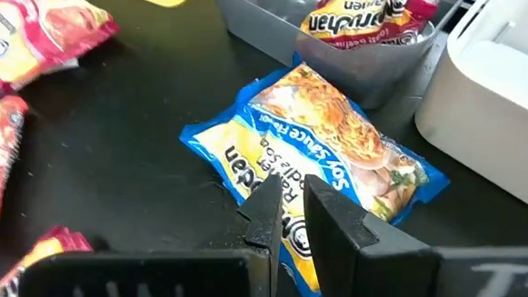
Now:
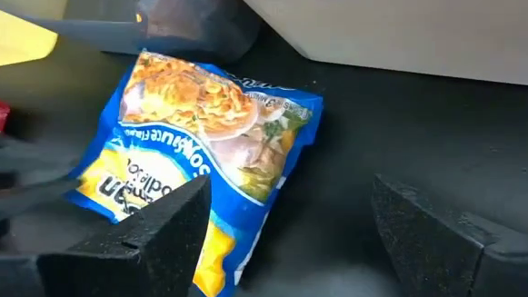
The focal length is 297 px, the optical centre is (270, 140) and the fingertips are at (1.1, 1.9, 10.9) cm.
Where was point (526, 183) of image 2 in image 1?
out of view
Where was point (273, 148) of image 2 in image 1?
[398, 192]
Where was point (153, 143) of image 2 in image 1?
[291, 139]
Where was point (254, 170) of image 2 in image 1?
[381, 202]
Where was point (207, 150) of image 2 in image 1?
[347, 169]
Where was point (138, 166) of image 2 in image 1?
[274, 151]
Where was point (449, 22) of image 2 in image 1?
out of view
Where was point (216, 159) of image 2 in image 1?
[354, 179]
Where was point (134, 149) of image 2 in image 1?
[270, 135]
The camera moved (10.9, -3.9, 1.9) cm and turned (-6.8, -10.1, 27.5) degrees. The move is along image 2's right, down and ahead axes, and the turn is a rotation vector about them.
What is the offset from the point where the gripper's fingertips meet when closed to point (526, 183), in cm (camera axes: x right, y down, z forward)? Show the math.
Same point in image 1: out of view, so can't triangulate
Estimated depth ≈ 12.2 cm
Right of the camera ≈ 10.7 cm
Down from the camera ≈ 1.8 cm
Offset = (right, down, depth) - fingertips = (10.7, 1.8, 12.2) - (1.1, 1.9, 10.9) = (9.6, -0.1, 1.3) cm
Would closing now pinch that exact spot? no
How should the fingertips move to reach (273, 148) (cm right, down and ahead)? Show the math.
Same point in image 1: (398, 192)
Lens distortion: small
Without the rotation = (398, 192) rotated by (6.8, 10.1, -27.5) degrees = (466, 77)
Disparity in x = 466 - 273 = 193 px
Pixels from centre = 466 - 270 = 196 px
Depth = (focal length × move right - pixels from centre × move ahead) / disparity = (297 × 10.9 - 196 × 1.9) / 193 = (3237.3 - 372.4) / 193 = 2864.9 / 193 = 14.8 cm
Right of the camera = (x - centre x) × depth / focal length = (273 - 270) × 14.8 / 297 = 0.1 cm
Down from the camera = (y - centre y) × depth / focal length = (148 - 140) × 14.8 / 297 = 0.4 cm
Offset = (right, down, depth) - fingertips = (0.1, 0.4, 14.8) - (1.1, 1.9, 10.9) = (-1.0, -1.5, 3.9) cm
Would closing now pinch that exact spot? no
